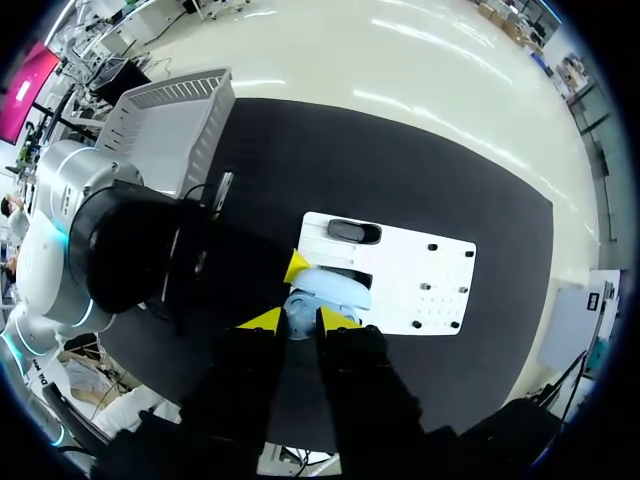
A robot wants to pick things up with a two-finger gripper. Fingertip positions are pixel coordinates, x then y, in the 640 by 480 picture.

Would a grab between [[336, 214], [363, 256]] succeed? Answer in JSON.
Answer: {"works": true}

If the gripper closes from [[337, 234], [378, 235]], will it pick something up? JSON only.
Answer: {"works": false, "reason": "finger_hits_object"}

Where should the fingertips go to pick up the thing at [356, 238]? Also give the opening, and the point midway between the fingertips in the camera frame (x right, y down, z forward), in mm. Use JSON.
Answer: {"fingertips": [[348, 250], [354, 216]], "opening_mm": 48, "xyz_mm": [60, 0, 286]}

